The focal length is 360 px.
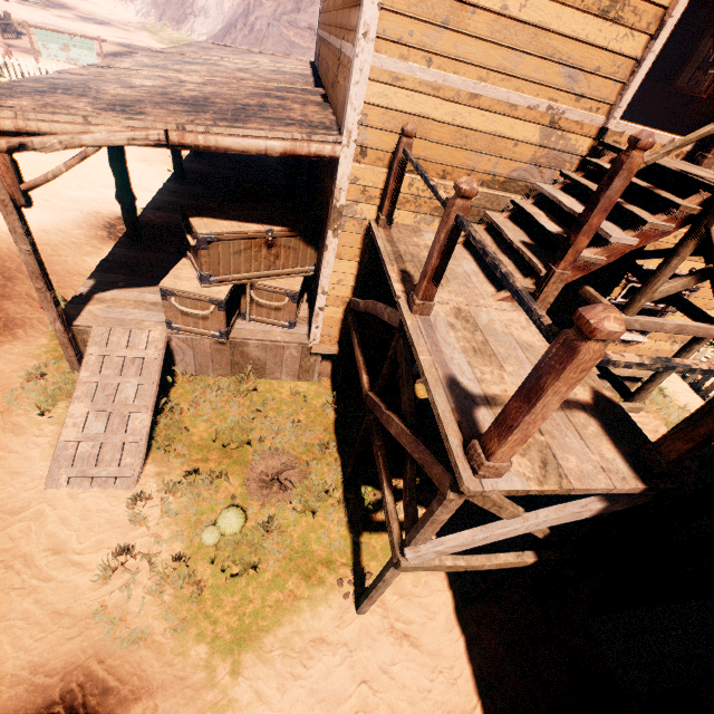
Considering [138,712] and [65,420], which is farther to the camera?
[65,420]

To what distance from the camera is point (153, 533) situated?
4.53 metres

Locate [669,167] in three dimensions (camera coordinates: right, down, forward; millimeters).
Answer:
(3188, -1926, 3637)

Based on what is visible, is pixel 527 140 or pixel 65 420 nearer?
pixel 527 140

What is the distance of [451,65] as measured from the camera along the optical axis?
3.89m

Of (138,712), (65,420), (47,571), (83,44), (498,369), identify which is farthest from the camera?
(83,44)

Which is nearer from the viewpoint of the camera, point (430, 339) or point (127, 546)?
point (430, 339)

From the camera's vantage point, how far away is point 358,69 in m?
3.80

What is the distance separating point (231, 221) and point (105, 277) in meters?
3.04

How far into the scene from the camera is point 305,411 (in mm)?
6477

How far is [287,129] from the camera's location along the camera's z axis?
433 centimetres

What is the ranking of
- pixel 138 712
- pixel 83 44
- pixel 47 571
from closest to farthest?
1. pixel 138 712
2. pixel 47 571
3. pixel 83 44

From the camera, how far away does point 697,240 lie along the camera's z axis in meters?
3.46

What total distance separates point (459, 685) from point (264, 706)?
2.15m

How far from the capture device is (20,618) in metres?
3.72

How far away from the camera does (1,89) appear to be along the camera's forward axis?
4430mm

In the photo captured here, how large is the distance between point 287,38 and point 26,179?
39932mm

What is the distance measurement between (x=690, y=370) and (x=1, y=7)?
56110mm

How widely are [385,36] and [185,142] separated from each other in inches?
95.6

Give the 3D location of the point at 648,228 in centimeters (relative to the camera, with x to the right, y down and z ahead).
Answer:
(284, -126, 348)

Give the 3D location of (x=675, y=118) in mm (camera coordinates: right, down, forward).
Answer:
(7277, -5442, 8156)

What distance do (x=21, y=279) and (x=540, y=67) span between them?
32.2 ft

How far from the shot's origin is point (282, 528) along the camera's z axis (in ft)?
16.1
